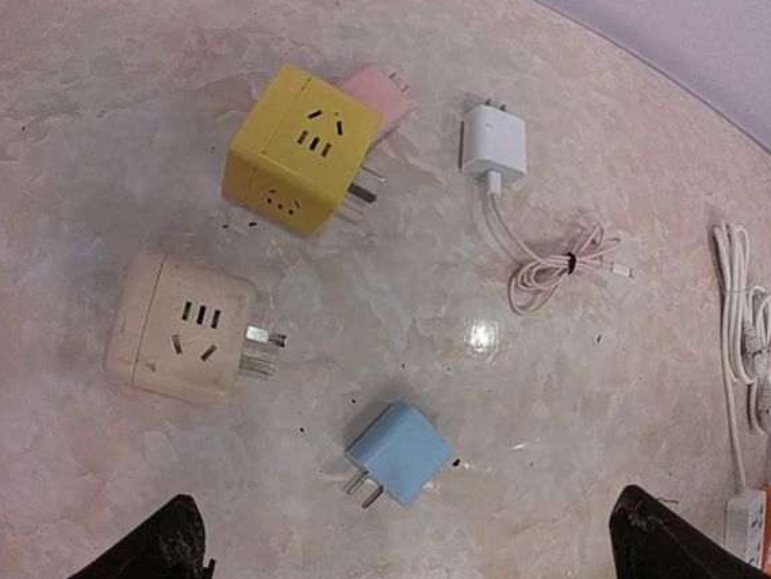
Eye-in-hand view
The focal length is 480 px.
(1) Is it wrong to say the yellow cube adapter at (302, 150) isn't to the right of the white charger?
Solution: No
(2) Poking the white charger so it drifts away from the yellow cube adapter at (302, 150): left or right side, as the camera sees it?
Solution: Left
(3) Would the beige cube adapter at (180, 328) need a longer hook than the white charger to pull it in to the camera?
Solution: No
(4) If the gripper traveled in a straight line from the camera to each object, which trip would be shorter, the beige cube adapter at (180, 328) or the white charger?
Solution: The beige cube adapter
